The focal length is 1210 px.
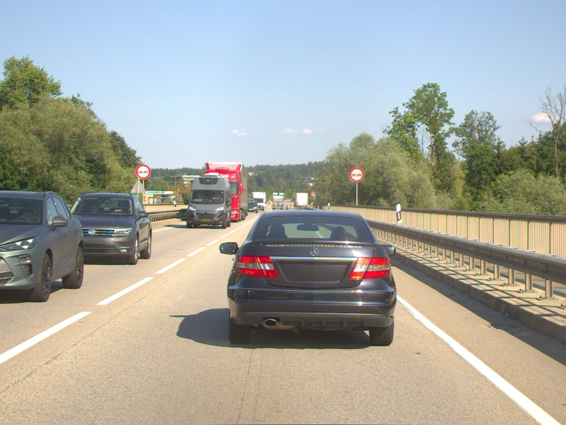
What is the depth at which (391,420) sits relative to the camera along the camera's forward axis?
28.1 ft

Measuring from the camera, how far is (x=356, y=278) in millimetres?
10968

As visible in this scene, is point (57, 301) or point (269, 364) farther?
point (57, 301)

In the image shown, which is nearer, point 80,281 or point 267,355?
point 267,355

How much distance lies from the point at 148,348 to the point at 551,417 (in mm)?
5019

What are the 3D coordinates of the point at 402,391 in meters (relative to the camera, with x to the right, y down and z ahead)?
(0.98, 1.46, 9.93)

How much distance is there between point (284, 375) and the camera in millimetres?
10813

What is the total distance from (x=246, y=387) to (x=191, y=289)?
444 inches

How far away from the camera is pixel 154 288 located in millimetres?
20878

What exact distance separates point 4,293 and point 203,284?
6008 millimetres

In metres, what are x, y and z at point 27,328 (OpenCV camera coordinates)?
(-3.00, 1.35, 14.26)

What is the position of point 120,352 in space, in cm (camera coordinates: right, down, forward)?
(-164, 140, 1227)

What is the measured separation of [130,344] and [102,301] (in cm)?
556

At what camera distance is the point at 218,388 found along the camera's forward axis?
997 cm

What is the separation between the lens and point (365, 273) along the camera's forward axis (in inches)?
446

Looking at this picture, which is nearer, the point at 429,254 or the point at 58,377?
the point at 58,377

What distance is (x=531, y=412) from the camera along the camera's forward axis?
897 cm

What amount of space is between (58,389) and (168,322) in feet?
18.1

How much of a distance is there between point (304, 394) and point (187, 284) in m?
12.6

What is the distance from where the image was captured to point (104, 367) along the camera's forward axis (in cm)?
1107

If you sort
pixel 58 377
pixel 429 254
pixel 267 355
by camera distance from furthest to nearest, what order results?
pixel 429 254, pixel 267 355, pixel 58 377

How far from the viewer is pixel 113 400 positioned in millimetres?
9330

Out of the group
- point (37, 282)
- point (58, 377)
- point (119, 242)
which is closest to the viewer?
point (58, 377)
